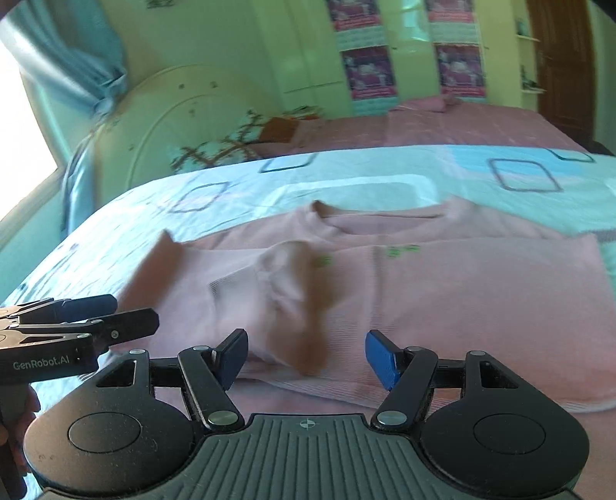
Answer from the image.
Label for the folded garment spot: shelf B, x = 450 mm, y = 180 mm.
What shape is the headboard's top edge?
The headboard's top edge is curved.
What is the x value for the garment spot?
450 mm
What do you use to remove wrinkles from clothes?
An iron
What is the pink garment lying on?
The pink garment is lying on a bed with a patterned sheet.
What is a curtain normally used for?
A curtain is normally used to cover a window and block light.
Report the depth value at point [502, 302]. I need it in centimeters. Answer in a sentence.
Point [502, 302] has a depth from the camera of 19cm.
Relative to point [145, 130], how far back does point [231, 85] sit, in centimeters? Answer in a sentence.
Behind point [145, 130], at a greater camera distance, sits point [231, 85], by 51cm.
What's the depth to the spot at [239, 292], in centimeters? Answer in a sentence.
The camera is separated from the spot at [239, 292] by 26cm.
